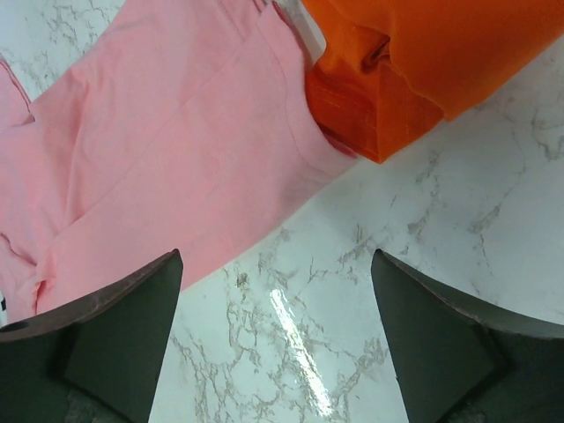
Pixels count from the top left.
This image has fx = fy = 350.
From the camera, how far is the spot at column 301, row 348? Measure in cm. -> Depth: 21 centimeters.
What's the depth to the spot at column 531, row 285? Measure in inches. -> Around 6 inches.
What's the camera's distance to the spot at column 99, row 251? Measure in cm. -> It's roughly 34 centimeters from the lens.
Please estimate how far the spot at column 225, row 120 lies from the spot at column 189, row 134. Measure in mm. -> About 38 millimeters.
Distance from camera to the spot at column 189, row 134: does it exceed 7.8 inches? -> Yep
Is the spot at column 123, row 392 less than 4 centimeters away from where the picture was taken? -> Nope
